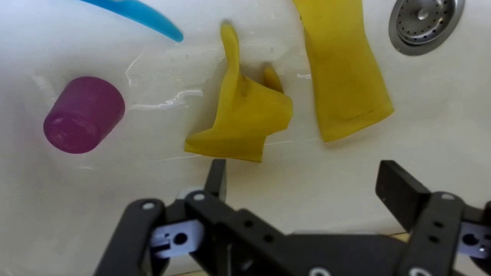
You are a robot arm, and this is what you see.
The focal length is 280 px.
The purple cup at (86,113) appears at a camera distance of 30.9 cm.
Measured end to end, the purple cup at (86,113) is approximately 10.1 cm.
